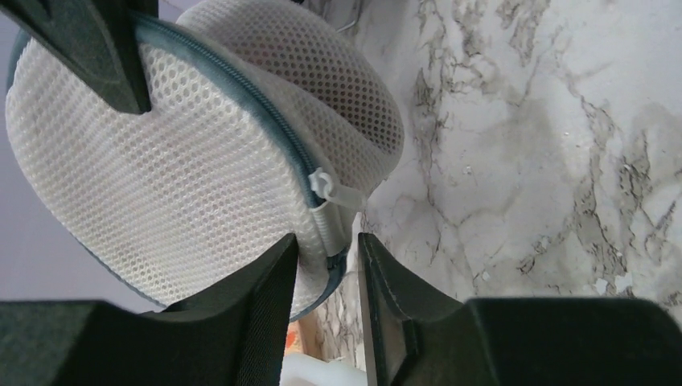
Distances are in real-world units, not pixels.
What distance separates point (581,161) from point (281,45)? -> Measured point to point, point (581,161) and point (281,45) are 194 mm apart.
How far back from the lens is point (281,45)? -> The image puts point (281,45) at a depth of 149 mm.
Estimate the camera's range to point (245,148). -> The range from the camera to point (245,148) is 123 mm.
